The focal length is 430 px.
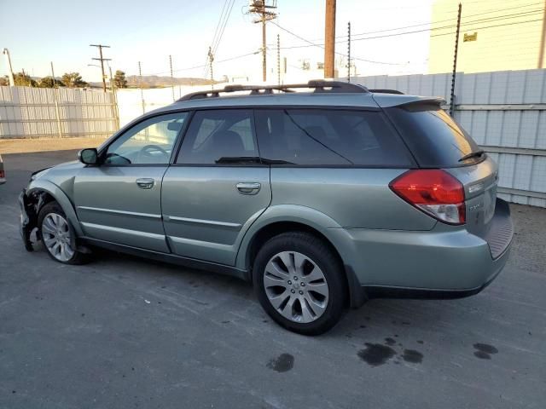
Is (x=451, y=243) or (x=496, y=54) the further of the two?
(x=496, y=54)

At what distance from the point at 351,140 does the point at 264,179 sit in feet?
2.30

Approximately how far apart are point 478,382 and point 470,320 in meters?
0.87

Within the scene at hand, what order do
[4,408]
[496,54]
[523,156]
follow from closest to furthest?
[4,408]
[523,156]
[496,54]

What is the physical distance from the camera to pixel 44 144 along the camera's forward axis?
21406 millimetres

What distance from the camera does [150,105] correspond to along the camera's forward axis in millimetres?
20953

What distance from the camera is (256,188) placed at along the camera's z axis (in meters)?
3.25

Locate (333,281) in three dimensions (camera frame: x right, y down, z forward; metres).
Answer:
(0.42, 0.54, 2.99)

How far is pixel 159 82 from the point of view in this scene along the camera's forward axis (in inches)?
2478

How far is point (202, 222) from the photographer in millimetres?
3592

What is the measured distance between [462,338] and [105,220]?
11.1 ft

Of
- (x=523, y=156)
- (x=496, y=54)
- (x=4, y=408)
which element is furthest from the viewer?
(x=496, y=54)

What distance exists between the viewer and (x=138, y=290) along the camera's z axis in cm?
407

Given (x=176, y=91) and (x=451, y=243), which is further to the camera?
(x=176, y=91)

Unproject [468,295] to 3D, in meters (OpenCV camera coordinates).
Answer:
(1.25, 0.58, 2.75)

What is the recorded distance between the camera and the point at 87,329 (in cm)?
333

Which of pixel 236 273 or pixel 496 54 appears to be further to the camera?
pixel 496 54

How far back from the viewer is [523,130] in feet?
22.4

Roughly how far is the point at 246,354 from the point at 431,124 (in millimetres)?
2054

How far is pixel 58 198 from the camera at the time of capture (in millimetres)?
4574

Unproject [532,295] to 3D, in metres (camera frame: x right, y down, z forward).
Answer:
(2.35, 0.82, 3.91)

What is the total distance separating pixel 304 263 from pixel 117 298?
1856 millimetres

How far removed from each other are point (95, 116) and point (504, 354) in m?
27.0
